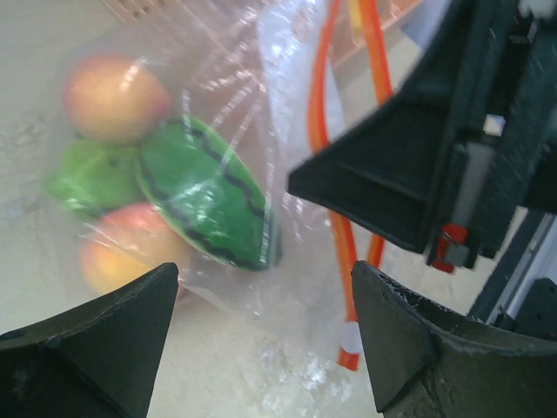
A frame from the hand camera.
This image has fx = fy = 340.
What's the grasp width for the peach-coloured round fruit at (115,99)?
2.9 inches.
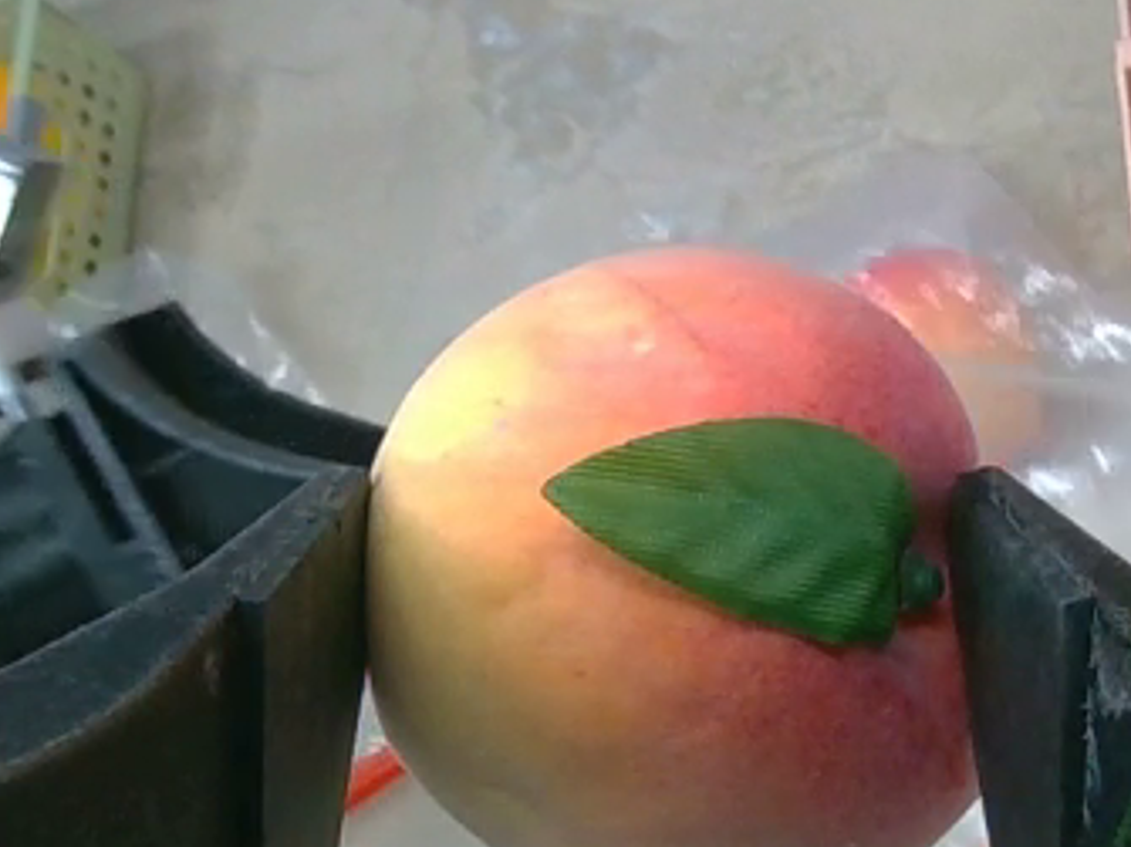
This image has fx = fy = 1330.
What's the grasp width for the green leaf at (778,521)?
0.8 inches.
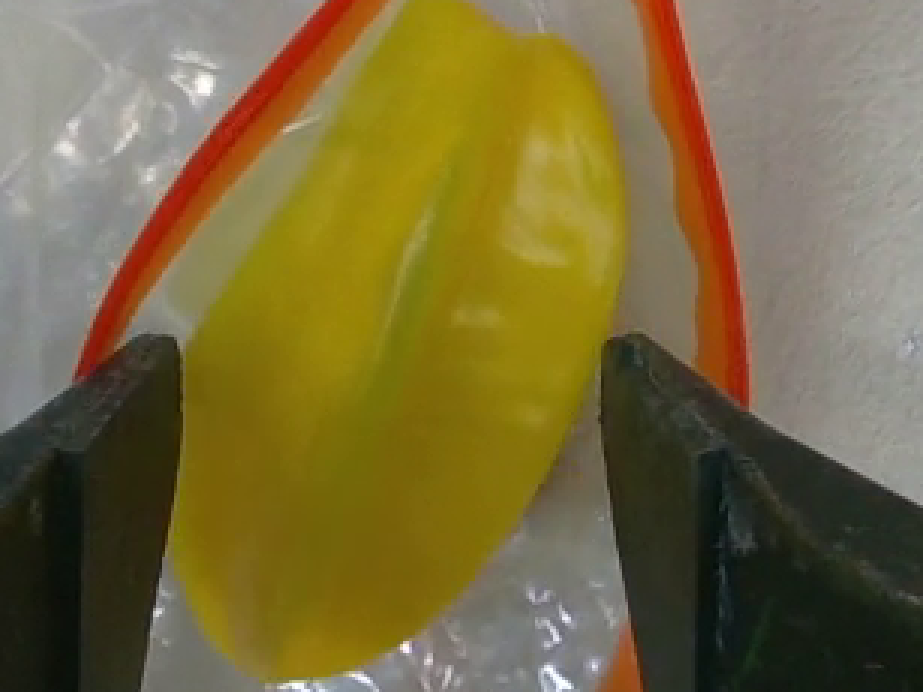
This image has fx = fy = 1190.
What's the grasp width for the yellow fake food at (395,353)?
1.9 inches.
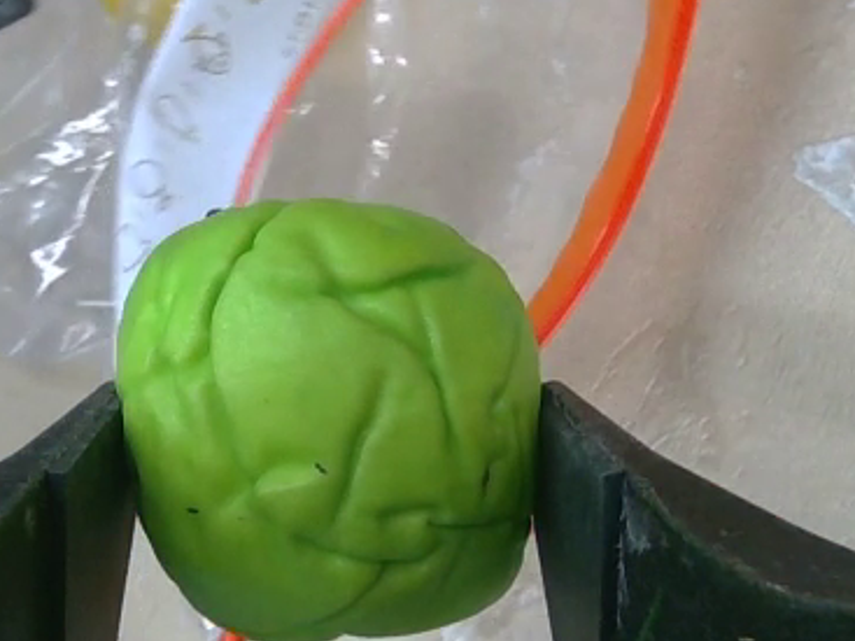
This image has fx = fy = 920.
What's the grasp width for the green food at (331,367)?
2.2 inches.
